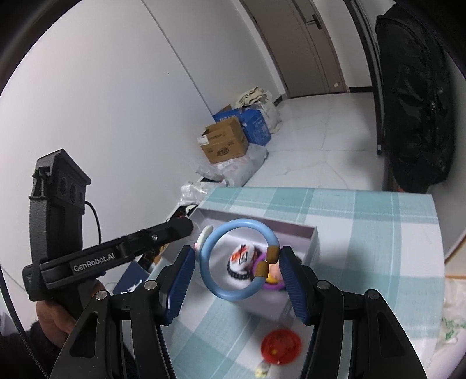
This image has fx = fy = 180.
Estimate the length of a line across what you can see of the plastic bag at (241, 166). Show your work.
Physical size: about 40.2 cm
Opposite edges: (211, 179), (266, 156)
Size in the image = sqrt((266 - 211)^2 + (179 - 156)^2) = 60 px
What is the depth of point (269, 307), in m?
0.174
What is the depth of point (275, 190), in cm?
31.6
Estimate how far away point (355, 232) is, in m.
0.192
